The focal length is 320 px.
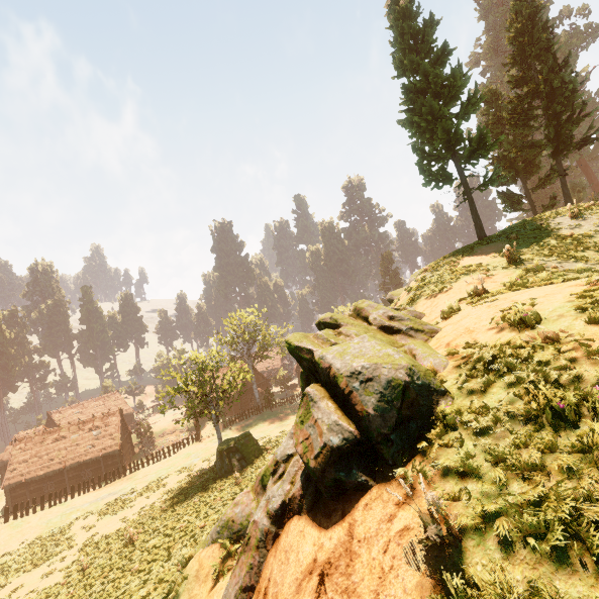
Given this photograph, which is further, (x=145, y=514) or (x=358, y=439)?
(x=145, y=514)

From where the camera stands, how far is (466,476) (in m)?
3.92

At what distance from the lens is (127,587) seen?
546 inches

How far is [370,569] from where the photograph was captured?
3.92m

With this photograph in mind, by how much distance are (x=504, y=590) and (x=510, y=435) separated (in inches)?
64.1

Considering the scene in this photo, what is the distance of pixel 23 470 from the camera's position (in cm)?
4069

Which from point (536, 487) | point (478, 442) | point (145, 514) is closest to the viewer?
point (536, 487)

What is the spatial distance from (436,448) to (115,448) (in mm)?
50016

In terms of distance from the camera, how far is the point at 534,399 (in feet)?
13.5

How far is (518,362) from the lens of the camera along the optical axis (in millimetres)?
4713

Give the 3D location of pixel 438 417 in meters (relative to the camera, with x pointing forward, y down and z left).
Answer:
(4.82, 1.77, -2.10)

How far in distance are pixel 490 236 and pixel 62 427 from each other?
55.0 m

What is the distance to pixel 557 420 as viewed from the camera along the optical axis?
12.4 ft

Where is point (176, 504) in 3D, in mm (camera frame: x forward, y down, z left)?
(23480, 14674, 8759)

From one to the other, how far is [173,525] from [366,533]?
19.0 metres

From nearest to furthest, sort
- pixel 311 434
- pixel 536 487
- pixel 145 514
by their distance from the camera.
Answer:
pixel 536 487 → pixel 311 434 → pixel 145 514

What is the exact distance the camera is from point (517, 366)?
4865mm

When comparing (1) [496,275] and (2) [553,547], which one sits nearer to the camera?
(2) [553,547]

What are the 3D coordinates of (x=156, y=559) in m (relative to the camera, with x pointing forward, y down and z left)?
(15.15, 11.94, 6.56)

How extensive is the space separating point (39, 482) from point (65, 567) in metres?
26.4

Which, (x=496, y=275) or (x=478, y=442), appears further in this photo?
(x=496, y=275)

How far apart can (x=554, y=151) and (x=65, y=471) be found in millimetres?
59958

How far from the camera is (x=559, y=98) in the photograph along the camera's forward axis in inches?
823
